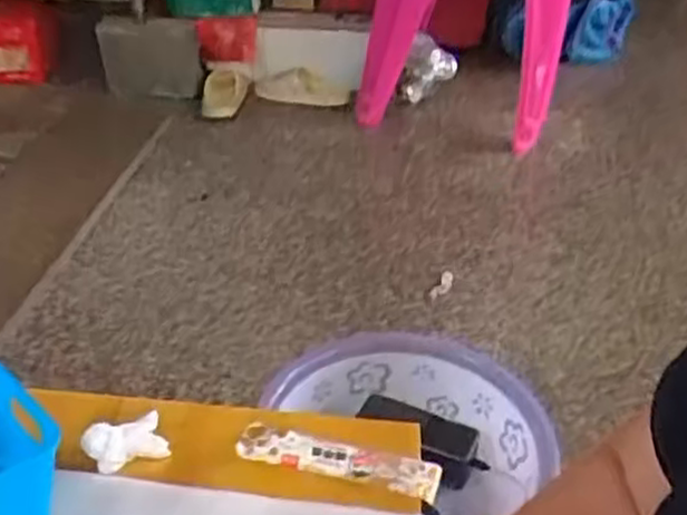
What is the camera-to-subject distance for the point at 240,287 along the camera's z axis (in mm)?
1463

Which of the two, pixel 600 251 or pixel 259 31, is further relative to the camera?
pixel 259 31

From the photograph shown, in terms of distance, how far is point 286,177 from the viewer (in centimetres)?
178.8

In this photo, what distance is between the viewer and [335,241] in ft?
5.265

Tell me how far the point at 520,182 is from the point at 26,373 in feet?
3.579

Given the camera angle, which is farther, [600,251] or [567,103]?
[567,103]

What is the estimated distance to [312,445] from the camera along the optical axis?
1.807 ft

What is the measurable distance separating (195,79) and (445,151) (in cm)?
60.3

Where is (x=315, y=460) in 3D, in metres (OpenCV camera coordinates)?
(-0.019, 0.135, 0.544)

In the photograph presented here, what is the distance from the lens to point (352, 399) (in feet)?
3.158

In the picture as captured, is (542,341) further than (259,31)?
No

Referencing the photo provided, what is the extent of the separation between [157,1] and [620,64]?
136.2 centimetres

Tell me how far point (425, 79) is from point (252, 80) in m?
0.443

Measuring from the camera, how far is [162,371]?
4.279ft

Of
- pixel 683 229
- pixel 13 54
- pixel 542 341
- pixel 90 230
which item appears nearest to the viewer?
pixel 542 341

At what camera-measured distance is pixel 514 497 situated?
0.865m

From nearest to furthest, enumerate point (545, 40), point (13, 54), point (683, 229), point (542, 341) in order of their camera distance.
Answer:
point (542, 341) → point (683, 229) → point (13, 54) → point (545, 40)

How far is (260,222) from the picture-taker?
164.3cm

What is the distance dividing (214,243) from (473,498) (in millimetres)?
843

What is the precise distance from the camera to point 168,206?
166.1 centimetres

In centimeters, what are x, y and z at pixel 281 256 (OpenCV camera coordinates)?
(-11.7, -0.1, 154.7)

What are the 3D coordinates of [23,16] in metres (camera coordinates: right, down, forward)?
(-0.748, -0.566, 1.890)

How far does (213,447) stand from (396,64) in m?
1.584
